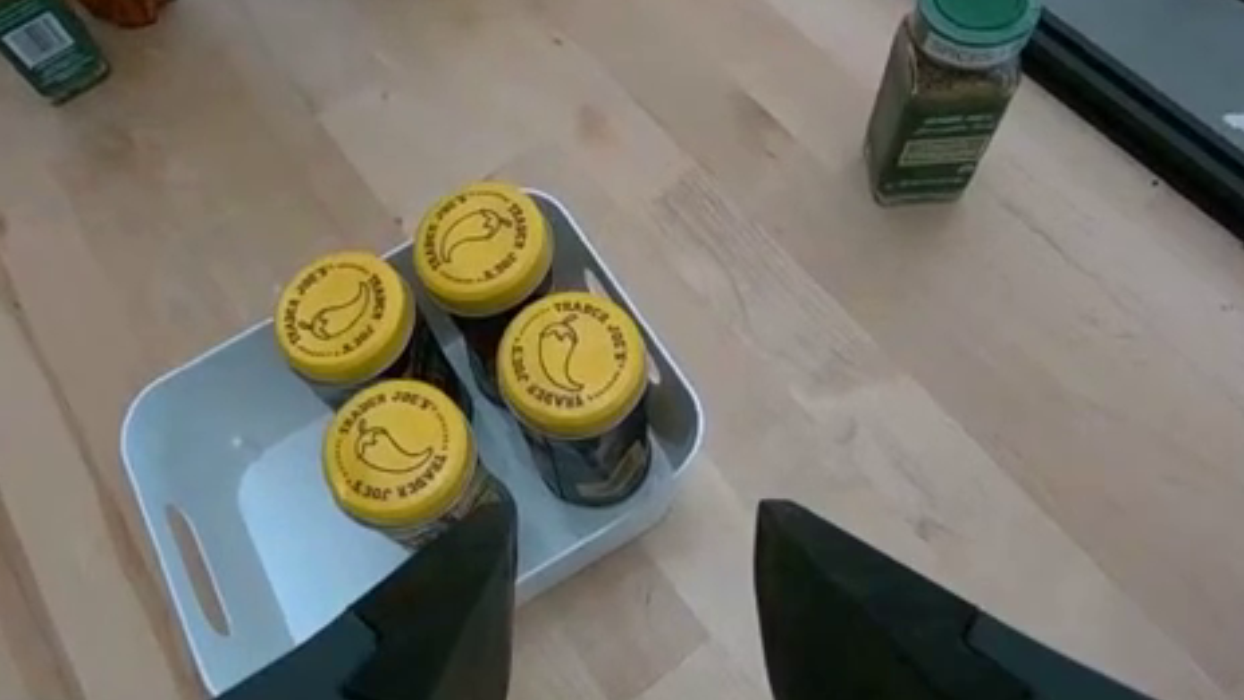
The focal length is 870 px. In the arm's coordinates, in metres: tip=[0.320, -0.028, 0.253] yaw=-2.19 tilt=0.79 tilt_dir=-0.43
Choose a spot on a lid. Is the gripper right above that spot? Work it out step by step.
Lid: pixel (483, 234)
Where the gripper would land: (702, 692)
Offset right in the picture ≈ -0.063 m
Offset up in the picture ≈ 0.144 m
Picture right, in the arm's axes = (cos(yaw), sin(yaw)) = (cos(-2.19), sin(-2.19)) = (-0.580, -0.814)
Picture up, in the arm's axes = (-sin(yaw), cos(yaw)) = (0.814, -0.580)
Move = offset right × picture right + offset up × picture up = -0.063 × (-0.580, -0.814) + 0.144 × (0.814, -0.580) = (0.154, -0.032) m
New position = tip + move = (0.320, -0.028) + (0.154, -0.032) = (0.474, -0.060) m
Distance to move = √(0.154² + (-0.032)²) = 0.157 m
Lined up (within 0.02 m)? 0.157 ≥ 0.02, so no
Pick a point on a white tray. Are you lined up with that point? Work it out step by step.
White tray: pixel (229, 417)
Where the gripper would land: (702, 692)
Offset right in the picture ≈ -0.193 m
Offset up in the picture ≈ 0.111 m
Picture right, in the arm's axes = (cos(yaw), sin(yaw)) = (cos(-2.19), sin(-2.19)) = (-0.580, -0.814)
Picture up, in the arm's axes = (-sin(yaw), cos(yaw)) = (0.814, -0.580)
Move = offset right × picture right + offset up × picture up = -0.193 × (-0.580, -0.814) + 0.111 × (0.814, -0.580) = (0.202, 0.093) m
New position = tip + move = (0.320, -0.028) + (0.202, 0.093) = (0.522, 0.065) m
Distance to move = √(0.202² + 0.093²) = 0.222 m
Lined up (within 0.02 m)? 0.222 ≥ 0.02, so no
